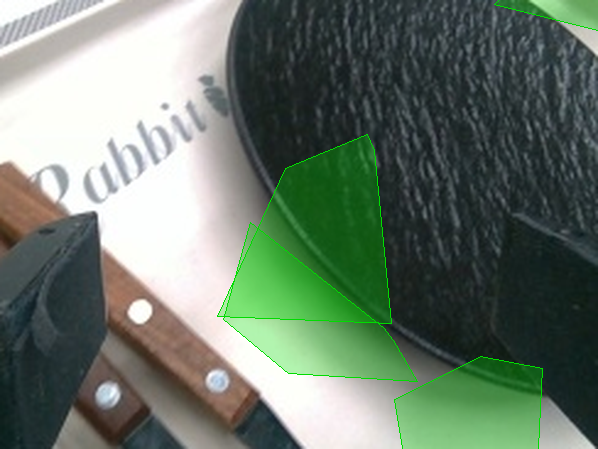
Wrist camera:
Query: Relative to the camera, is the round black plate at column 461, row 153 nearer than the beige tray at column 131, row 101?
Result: No
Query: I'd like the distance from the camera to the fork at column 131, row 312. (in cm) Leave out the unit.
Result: 13.8
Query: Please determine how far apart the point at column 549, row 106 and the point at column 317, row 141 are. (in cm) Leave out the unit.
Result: 13.0
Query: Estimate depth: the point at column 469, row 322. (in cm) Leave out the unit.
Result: 17.5
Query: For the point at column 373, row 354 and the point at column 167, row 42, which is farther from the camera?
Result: point at column 167, row 42
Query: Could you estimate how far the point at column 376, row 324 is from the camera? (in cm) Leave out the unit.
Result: 18.0
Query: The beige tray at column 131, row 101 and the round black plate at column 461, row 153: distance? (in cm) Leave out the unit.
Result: 13.1
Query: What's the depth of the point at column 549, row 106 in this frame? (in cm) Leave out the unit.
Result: 25.8
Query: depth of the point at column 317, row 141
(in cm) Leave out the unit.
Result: 19.1
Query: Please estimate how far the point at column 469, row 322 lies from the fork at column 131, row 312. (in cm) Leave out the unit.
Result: 10.6
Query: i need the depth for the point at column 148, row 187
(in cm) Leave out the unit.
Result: 17.2
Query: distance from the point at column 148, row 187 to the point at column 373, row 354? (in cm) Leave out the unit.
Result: 9.1
